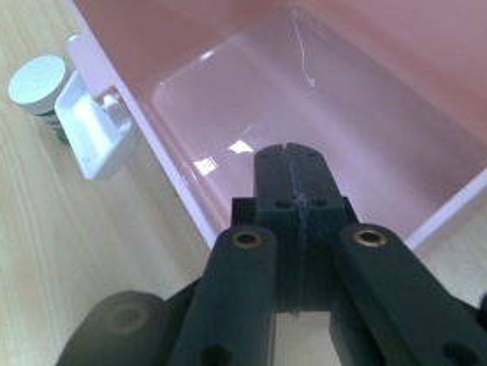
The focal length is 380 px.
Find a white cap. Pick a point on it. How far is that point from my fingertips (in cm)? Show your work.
Where the fingertips would meet: at (281, 176), depth ≈ 11.2 cm
White cap: at (37, 80), depth ≈ 24.5 cm
Ahead = object depth − fingertip depth = 24.5 − 11.2 = 13.3 cm
Right of the fingertips ≈ -14.6 cm
Down from the fingertips ≈ -5.4 cm
Distance = √(ahead² + right² + down²) = √(13.3² + (-14.6)² + (-5.4)²) = 20.5 cm
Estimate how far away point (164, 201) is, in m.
0.246
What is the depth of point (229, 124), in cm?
26.1
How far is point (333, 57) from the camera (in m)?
0.270
